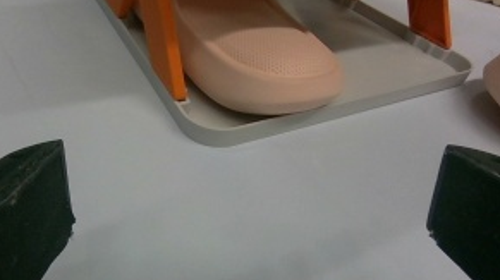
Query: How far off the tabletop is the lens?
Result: 13.3 centimetres
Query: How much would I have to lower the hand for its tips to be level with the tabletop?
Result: 5.3 centimetres
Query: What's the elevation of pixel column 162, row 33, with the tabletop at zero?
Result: 4.1 centimetres
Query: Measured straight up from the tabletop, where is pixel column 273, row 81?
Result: 3.4 centimetres
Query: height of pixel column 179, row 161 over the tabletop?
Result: 0.0 centimetres
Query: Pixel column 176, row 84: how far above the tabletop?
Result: 2.0 centimetres
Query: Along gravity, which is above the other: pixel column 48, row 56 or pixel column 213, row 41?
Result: pixel column 213, row 41
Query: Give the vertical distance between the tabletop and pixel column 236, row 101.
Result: 1.9 centimetres
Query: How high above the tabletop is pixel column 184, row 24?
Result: 3.7 centimetres
